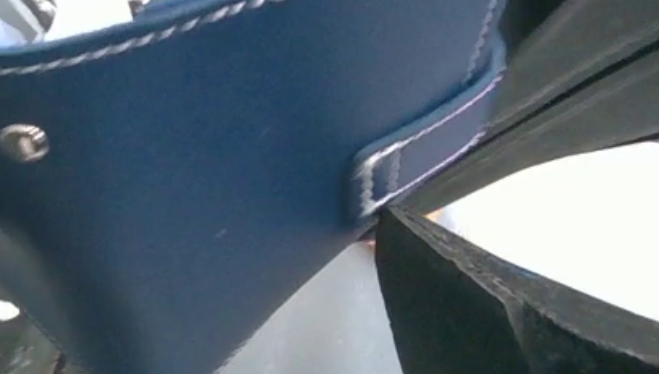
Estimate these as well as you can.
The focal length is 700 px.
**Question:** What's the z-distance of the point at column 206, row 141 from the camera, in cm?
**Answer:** 10.0 cm

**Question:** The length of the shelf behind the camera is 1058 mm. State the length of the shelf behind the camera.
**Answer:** 1058 mm

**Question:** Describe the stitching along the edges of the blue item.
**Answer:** It is a line of pale, whitish thread that follows the edges of the item.

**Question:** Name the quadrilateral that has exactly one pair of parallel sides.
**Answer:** A trapezoid (trapezium in British English)

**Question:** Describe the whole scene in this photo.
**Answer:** A blue, leather-like item with pale stitching fills much of the left and centre of the view, with a strap at its right side and a shiny metal stud at its left. Dark gripper fingers reach in from the right, close to the strap. Behind them are a pale grey surface and a very bright white area.

